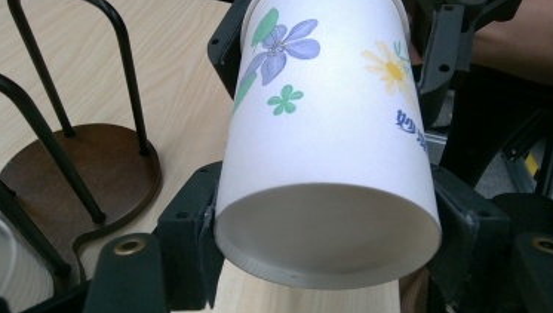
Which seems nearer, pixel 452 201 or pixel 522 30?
pixel 452 201

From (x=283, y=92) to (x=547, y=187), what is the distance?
151.9 cm

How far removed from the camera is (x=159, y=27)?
0.420m

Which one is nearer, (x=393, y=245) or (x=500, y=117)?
(x=393, y=245)

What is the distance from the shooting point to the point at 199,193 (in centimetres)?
8.0

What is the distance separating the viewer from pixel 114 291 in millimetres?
56

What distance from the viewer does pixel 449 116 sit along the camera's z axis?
59.04 inches

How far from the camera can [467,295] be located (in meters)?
0.070

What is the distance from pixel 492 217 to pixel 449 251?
0.014 m

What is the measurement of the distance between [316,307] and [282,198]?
0.171 metres

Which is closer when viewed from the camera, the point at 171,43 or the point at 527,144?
the point at 171,43

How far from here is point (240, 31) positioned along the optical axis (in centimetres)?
12.8

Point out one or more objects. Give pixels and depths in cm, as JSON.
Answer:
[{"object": "cup", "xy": [326, 141], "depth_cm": 6.3}]

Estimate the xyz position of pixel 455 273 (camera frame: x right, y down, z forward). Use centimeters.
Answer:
(4.1, 2.7, 7.2)

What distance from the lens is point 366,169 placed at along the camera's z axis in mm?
61

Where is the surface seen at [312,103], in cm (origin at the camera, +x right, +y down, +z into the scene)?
(0.8, -1.1, 6.8)

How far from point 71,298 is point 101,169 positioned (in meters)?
0.205

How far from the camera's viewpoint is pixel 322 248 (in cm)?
7.7
